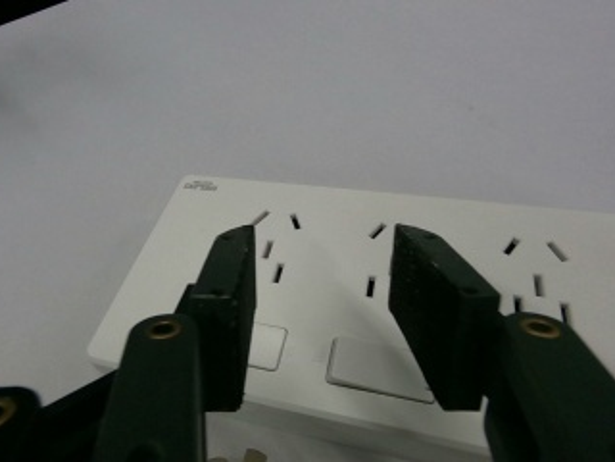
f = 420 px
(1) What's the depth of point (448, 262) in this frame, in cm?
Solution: ~8.0 cm
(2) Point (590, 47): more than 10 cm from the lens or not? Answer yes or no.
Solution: yes
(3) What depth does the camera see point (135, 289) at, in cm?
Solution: ~14.4 cm
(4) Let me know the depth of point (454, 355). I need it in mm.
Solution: ~73 mm
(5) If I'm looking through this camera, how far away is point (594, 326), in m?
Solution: ~0.122 m
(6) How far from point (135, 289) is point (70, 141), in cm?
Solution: ~14.9 cm
